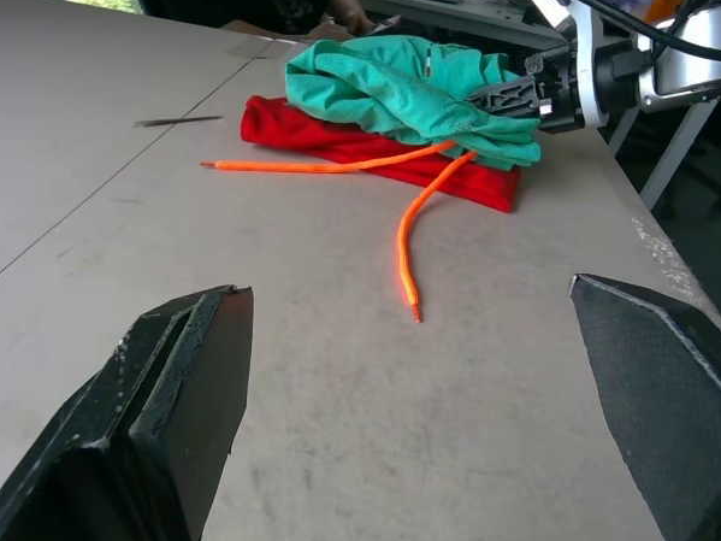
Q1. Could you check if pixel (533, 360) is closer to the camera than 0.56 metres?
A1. yes

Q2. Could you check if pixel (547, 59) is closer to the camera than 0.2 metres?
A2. no

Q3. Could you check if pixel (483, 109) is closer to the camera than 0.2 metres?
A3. no

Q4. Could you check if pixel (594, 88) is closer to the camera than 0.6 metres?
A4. yes

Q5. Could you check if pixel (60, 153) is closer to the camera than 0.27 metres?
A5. no

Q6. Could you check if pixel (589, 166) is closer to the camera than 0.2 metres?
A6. no

